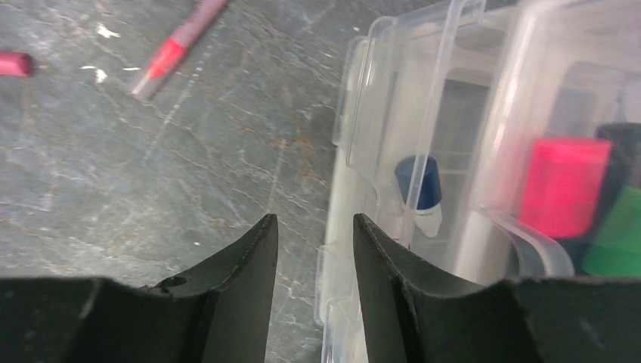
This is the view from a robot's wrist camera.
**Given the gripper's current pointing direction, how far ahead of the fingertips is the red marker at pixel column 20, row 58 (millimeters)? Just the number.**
76

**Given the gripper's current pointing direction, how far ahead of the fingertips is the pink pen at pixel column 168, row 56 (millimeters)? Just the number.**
95

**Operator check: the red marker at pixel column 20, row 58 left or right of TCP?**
left

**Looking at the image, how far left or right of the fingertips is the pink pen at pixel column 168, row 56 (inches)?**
3.4 left

